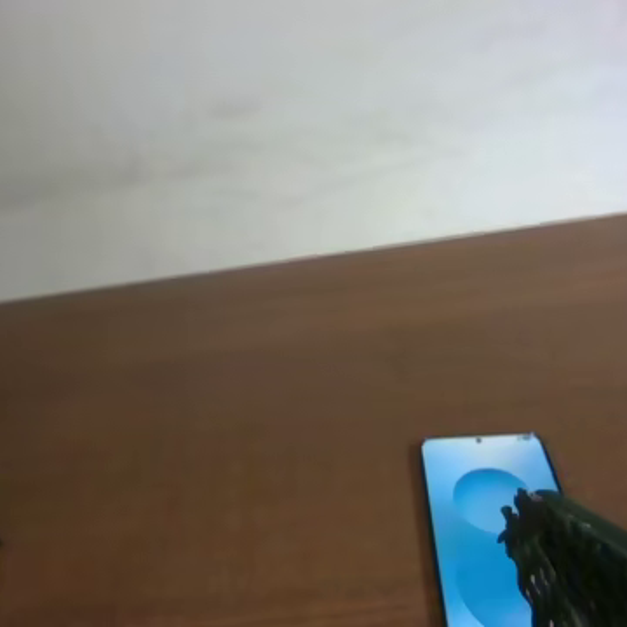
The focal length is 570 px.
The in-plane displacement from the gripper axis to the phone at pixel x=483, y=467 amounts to 0.136 meters right and 0.165 meters down.
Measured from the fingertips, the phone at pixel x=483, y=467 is 0.293 meters away.
